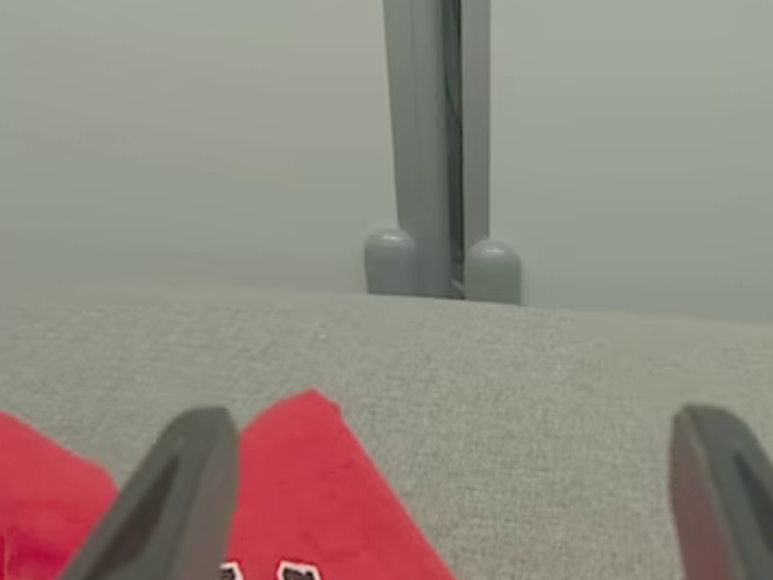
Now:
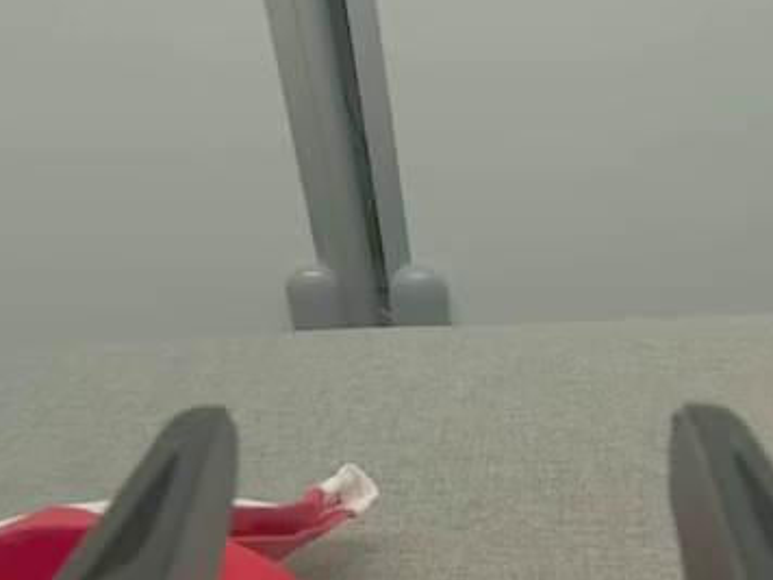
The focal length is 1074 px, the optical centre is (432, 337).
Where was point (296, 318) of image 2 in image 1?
[371, 280]
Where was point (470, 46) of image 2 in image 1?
[575, 34]
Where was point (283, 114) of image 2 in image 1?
[382, 80]
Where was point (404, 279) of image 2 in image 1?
[481, 252]
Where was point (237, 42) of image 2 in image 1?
[347, 5]
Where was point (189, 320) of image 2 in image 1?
[265, 269]
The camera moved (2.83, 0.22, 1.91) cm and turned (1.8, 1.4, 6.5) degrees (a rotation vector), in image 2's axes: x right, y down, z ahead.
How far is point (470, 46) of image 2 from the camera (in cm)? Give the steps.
Match in image 1: (575, 34)
Lens distortion: small
Corrected for the turn = (575, 34) rotated by (-1.8, -1.4, -6.5) degrees = (514, 58)
Disparity in x = 514 - 470 = 44 px
Pixels from centre = 514 - 432 = 82 px
Depth = (focal length * move right - pixels from centre * move ahead) / disparity = (1074 * 2.83 - 82 * 1.91) / 44 = (3039.42 - 156.62) / 44 = 2882.8 / 44 = 65.5 cm
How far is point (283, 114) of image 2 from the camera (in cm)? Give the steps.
Match in image 1: (382, 80)
Lens distortion: small
Corrected for the turn = (382, 80) rotated by (-1.8, -1.4, -6.5) degrees = (329, 124)
Disparity in x = 329 - 283 = 46 px
Pixels from centre = 329 - 432 = -103 px
Depth = (focal length * move right - pixels from centre * move ahead) / disparity = (1074 * 2.83 - (-103) * 1.91) / 46 = (3039.42 - (-196.73)) / 46 = 3236.15 / 46 = 70.4 cm
